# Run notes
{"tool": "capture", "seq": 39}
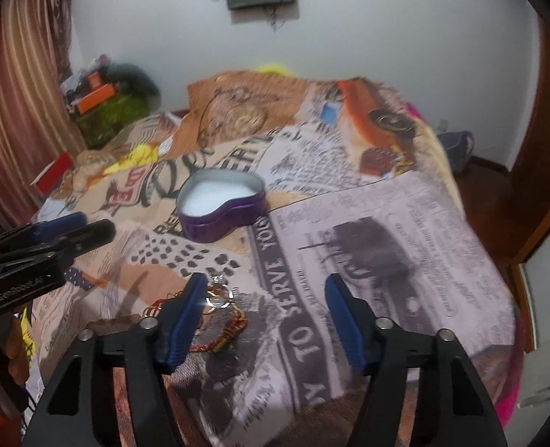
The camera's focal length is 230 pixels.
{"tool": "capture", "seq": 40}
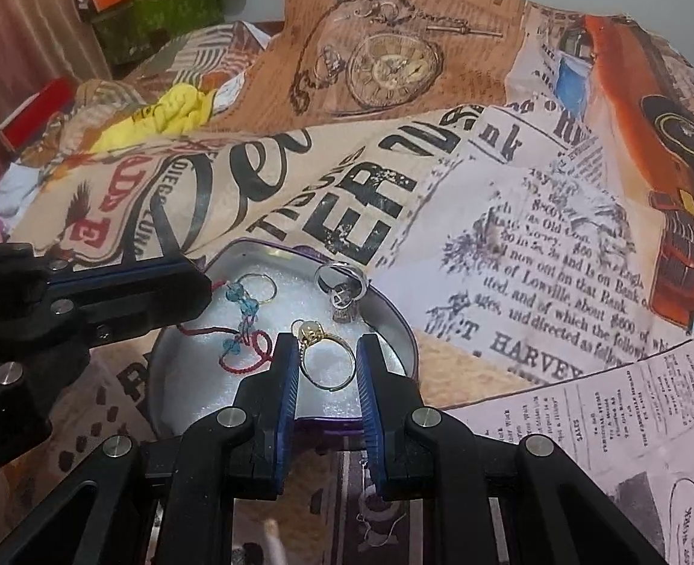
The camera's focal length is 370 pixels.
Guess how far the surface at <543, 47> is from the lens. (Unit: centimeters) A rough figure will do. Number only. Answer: 38
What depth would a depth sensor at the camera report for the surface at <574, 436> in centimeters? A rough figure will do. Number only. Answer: 13
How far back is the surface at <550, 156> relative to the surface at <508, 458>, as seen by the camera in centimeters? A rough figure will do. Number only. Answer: 19
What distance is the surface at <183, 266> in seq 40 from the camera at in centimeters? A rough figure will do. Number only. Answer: 11
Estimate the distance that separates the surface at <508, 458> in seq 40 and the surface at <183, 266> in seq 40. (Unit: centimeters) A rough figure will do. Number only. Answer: 10
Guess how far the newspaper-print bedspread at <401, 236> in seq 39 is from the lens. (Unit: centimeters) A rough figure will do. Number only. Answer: 22
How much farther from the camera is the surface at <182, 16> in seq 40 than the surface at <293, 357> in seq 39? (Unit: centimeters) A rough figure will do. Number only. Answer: 103
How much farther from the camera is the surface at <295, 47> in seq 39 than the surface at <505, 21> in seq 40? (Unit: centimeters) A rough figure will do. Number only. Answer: 66
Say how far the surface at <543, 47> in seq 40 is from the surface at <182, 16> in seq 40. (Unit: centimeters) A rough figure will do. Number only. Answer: 145
